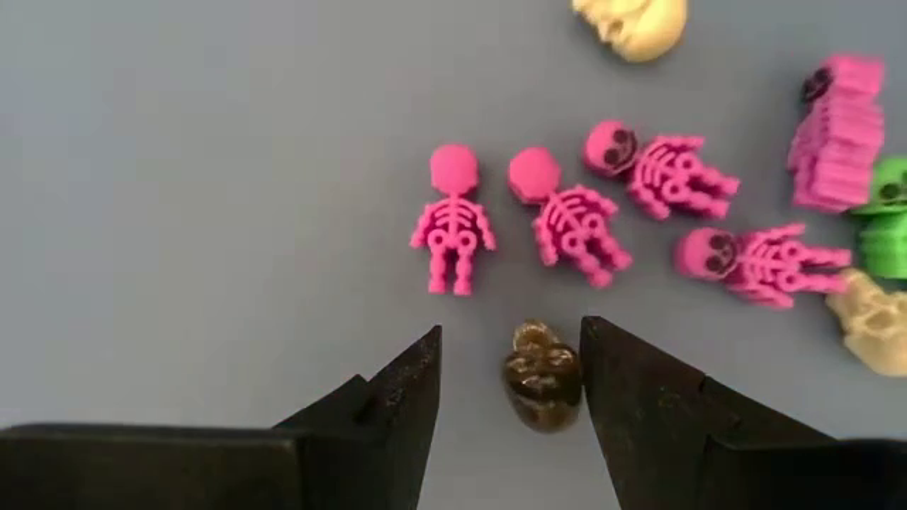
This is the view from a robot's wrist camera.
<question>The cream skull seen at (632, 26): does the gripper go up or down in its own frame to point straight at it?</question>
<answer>To aim directly at the cream skull seen at (632, 26), the end effector must shift, in its own frame, up.</answer>
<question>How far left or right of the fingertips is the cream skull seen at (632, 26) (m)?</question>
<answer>The TCP must translate sideways to align with the cream skull seen at (632, 26), by 0.028 metres right.</answer>
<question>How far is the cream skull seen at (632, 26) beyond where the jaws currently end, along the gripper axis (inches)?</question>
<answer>Only counting the approach direction, the cream skull seen at (632, 26) is forward of the fingertip plane by 0.6 inches.</answer>
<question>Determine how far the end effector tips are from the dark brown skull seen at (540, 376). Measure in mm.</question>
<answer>The gap between the jaw tips and the dark brown skull seen at (540, 376) is about 15 millimetres.</answer>
